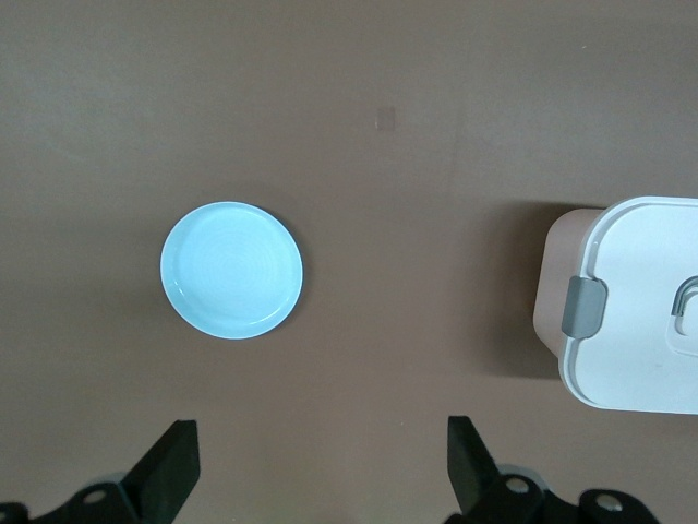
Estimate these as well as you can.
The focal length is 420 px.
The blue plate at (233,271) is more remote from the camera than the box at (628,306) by 13.0 centimeters.
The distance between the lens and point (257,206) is 55.5 centimeters.
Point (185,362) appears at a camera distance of 59.9 centimeters.
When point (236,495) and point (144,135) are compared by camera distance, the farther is point (236,495).
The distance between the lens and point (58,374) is 59.7 centimeters.
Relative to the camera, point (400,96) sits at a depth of 53.2 centimeters.
